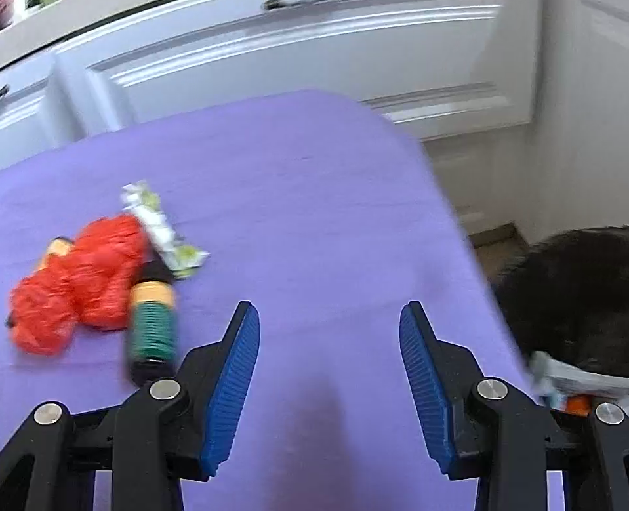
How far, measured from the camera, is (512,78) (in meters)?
0.587

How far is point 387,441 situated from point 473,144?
0.716 metres

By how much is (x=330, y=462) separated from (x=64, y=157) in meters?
0.399

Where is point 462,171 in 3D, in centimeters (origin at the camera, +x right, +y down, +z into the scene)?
(30.1, -16.8, 77.4)

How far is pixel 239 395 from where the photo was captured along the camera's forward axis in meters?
0.097

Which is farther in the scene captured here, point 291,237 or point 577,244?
point 577,244

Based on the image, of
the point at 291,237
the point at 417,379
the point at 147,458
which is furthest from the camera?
the point at 291,237

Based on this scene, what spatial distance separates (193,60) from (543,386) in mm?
580

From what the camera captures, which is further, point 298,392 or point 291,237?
point 291,237

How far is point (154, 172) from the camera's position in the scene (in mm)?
307

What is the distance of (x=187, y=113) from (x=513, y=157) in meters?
0.661

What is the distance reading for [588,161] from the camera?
0.550 m

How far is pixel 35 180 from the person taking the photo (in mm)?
344

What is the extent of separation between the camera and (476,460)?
0.066 meters

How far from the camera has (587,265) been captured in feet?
0.954

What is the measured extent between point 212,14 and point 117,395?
0.496 m

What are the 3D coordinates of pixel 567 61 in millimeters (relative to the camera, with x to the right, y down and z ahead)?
(421, -312, 517)

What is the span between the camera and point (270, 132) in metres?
0.321

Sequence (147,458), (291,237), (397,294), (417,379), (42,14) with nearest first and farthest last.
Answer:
(147,458) → (417,379) → (397,294) → (291,237) → (42,14)

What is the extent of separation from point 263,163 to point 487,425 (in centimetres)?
24.7

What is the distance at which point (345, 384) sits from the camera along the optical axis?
0.156m

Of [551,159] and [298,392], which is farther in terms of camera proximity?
[551,159]

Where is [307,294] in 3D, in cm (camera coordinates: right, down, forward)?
(-0.3, 1.9, 19.3)
